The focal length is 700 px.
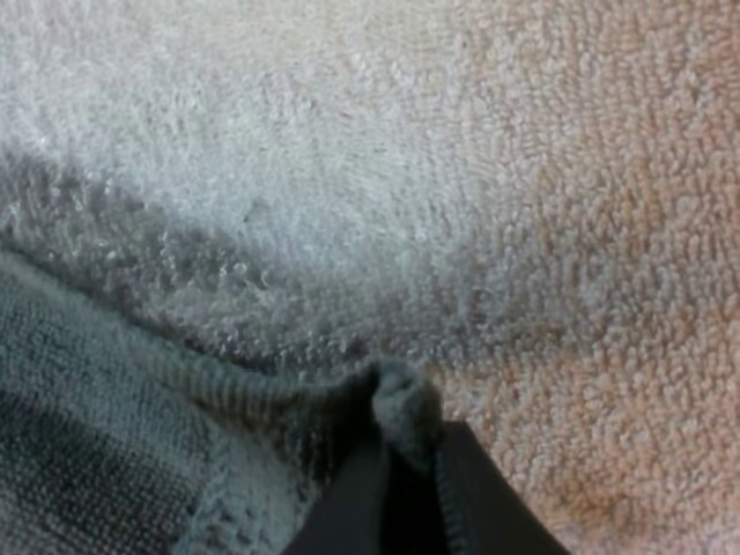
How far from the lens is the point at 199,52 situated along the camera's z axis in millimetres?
145

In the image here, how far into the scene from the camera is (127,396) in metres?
0.16

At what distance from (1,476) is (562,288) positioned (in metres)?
0.13

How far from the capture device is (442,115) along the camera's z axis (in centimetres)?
13.7

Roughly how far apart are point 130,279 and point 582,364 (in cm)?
9.7

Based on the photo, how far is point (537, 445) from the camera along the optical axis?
147 millimetres

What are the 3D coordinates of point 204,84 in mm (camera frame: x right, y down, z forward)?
(-36, -42, 146)

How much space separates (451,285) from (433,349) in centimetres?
1.4

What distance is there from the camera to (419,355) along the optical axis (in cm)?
14.6

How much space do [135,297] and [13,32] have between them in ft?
0.20

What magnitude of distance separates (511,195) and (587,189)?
1.4 centimetres

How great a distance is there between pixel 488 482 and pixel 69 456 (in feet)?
0.36

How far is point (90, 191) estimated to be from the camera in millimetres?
152

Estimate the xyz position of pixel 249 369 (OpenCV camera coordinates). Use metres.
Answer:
(-0.028, 0.017, 0.151)

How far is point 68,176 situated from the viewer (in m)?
0.15

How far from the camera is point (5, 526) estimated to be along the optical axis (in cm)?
15.7

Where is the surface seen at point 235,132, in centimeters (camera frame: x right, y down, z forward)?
(-3.0, -3.2, 14.6)

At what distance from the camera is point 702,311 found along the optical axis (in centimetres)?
13.4
